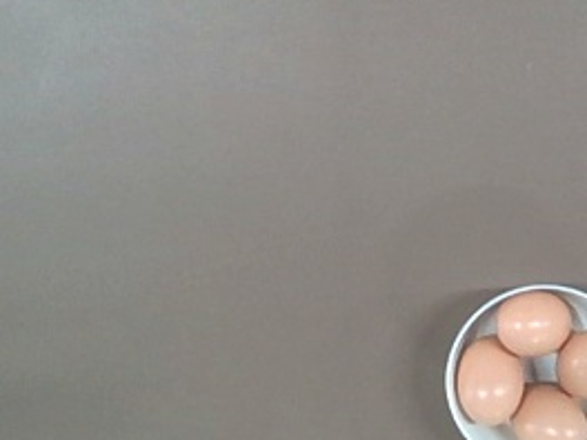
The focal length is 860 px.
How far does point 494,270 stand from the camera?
1.820 feet

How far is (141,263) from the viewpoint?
58.8 centimetres

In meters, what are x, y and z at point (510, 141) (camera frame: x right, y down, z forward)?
(0.140, -0.051, 0.541)

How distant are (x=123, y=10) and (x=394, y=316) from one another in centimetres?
26.5

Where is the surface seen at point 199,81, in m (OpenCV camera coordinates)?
(-0.060, -0.090, 0.564)

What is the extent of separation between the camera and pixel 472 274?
557 mm

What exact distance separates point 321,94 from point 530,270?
0.178 metres

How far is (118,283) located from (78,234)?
4.1cm

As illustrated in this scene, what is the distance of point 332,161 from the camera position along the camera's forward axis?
1.836 feet

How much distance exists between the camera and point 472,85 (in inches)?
21.22

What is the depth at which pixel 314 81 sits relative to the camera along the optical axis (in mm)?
553

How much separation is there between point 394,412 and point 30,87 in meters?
0.320

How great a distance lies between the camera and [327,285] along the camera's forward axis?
573 mm

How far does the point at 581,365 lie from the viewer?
512 millimetres

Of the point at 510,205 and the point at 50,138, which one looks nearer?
the point at 510,205

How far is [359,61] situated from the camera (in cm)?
54.7

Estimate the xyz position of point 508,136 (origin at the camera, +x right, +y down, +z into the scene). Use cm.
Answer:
(13.8, -5.4, 54.1)

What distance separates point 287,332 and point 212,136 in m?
0.138

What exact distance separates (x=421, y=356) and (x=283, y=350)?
0.091 m
